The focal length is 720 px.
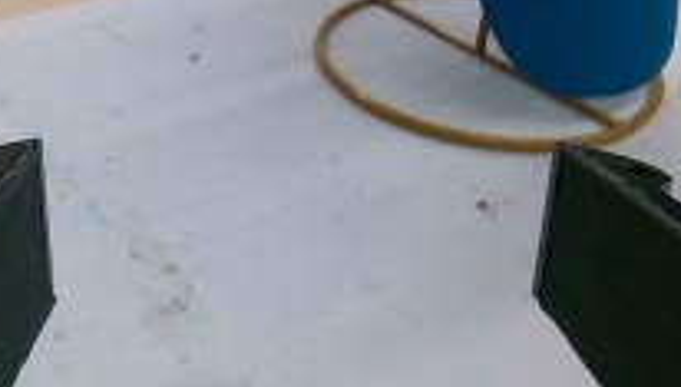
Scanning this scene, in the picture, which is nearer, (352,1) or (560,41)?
(560,41)

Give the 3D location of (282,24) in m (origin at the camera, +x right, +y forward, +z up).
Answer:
(-0.031, 0.375, 0.089)

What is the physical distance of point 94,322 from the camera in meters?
0.210

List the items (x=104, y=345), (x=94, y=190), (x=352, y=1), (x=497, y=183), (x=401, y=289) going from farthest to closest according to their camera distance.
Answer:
(x=352, y=1)
(x=497, y=183)
(x=94, y=190)
(x=401, y=289)
(x=104, y=345)

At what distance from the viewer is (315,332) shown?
8.54 inches

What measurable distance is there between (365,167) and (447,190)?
32mm

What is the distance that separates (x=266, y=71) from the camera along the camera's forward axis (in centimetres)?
33.6

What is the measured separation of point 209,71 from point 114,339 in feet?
0.530

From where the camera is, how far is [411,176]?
11.07 inches

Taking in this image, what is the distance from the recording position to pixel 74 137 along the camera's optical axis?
0.920ft

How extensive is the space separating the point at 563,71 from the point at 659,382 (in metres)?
0.237

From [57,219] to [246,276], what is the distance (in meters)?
0.072

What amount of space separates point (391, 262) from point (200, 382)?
0.252ft

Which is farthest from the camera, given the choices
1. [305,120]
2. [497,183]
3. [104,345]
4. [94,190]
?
[305,120]

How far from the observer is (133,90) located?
1.026ft

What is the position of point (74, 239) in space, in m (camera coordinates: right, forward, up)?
(-0.091, 0.236, -0.016)

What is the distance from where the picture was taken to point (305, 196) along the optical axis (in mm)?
266

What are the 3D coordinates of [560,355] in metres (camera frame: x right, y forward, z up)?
(0.062, 0.221, -0.046)

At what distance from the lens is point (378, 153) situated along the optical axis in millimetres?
291

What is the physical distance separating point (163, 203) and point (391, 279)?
85mm

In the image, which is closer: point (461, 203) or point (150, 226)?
point (150, 226)

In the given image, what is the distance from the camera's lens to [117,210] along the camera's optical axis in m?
0.249

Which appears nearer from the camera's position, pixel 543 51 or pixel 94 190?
pixel 94 190
